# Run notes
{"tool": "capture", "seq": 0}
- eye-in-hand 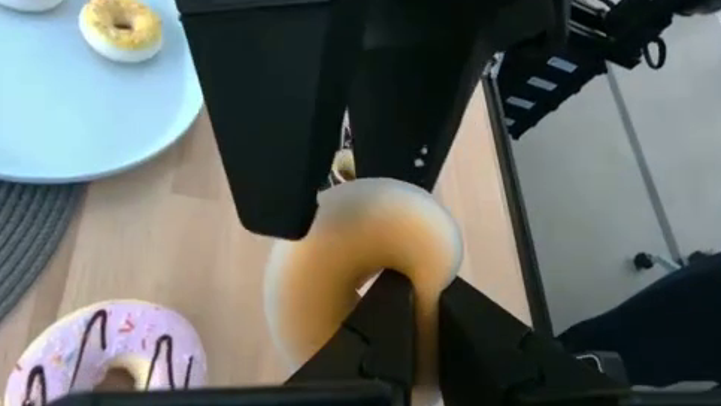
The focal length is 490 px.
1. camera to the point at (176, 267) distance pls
29.0 centimeters.
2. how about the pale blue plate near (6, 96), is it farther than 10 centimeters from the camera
Yep.
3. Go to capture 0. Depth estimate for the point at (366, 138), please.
13.3 centimeters.
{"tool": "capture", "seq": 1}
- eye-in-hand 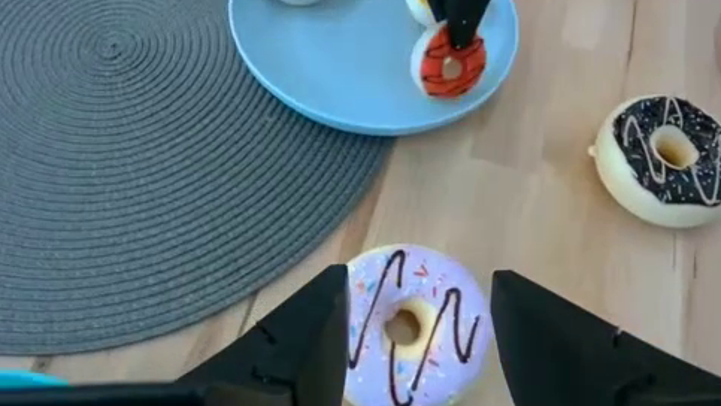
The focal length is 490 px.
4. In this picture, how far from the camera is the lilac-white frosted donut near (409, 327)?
23.7 centimeters.
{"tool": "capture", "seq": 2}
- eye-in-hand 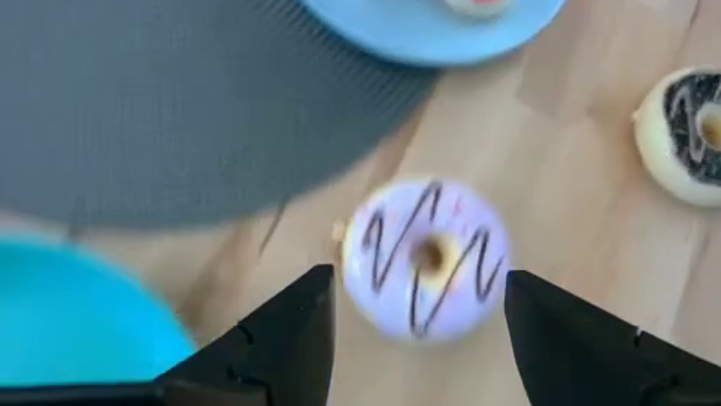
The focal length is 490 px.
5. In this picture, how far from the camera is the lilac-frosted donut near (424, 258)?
24.0 centimeters.
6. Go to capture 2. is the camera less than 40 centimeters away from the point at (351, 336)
Yep.
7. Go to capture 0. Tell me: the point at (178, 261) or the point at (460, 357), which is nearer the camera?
The point at (460, 357).
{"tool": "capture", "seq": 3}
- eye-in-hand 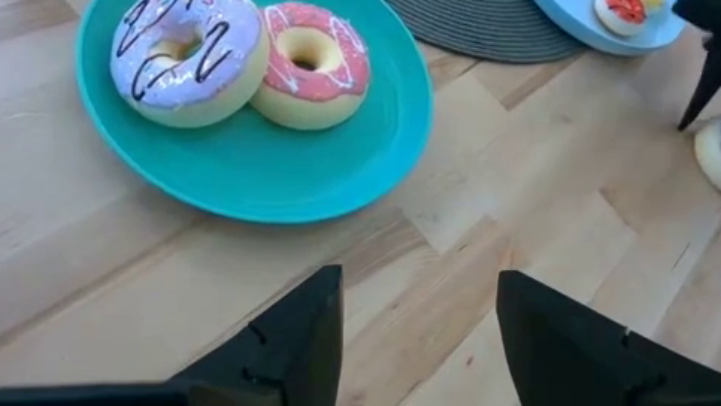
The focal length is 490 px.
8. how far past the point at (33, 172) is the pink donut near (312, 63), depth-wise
5.9 centimeters.
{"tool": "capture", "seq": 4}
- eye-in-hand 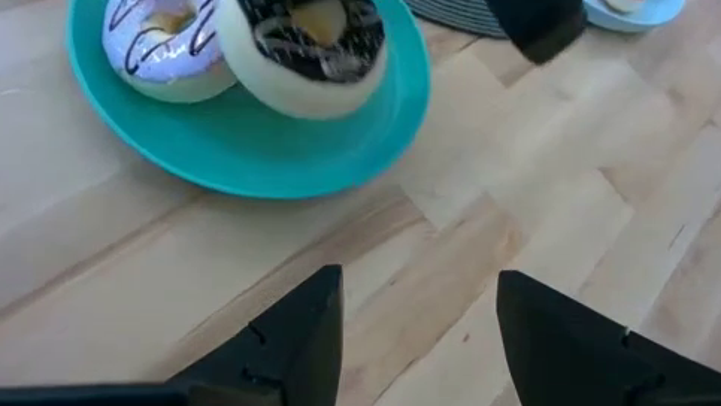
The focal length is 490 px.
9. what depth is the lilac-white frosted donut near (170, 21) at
25.4 centimeters.
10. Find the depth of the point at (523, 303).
9.0 centimeters.
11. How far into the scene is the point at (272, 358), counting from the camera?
6.5 centimeters.
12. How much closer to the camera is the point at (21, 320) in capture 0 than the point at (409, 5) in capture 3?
11.7 centimeters.
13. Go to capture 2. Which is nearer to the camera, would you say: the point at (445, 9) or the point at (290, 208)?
The point at (290, 208).
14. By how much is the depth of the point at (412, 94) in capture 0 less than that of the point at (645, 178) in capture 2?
16.0 centimeters.
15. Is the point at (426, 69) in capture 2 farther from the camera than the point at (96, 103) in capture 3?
Yep.
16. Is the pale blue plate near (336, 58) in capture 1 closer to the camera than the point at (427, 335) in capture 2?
Nope.
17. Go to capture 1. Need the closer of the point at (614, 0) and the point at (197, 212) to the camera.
The point at (197, 212).
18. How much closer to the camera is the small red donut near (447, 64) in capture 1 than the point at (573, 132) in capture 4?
7.0 centimeters.
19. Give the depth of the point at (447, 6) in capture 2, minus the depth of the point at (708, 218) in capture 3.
-8.6 centimeters.
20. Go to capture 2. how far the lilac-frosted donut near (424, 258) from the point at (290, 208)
7.6 centimeters.
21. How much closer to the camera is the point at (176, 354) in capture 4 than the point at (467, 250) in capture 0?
16.5 centimeters.
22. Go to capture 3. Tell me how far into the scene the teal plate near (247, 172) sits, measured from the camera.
27.3 centimeters.
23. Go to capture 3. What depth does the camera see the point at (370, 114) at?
31.2 centimeters.
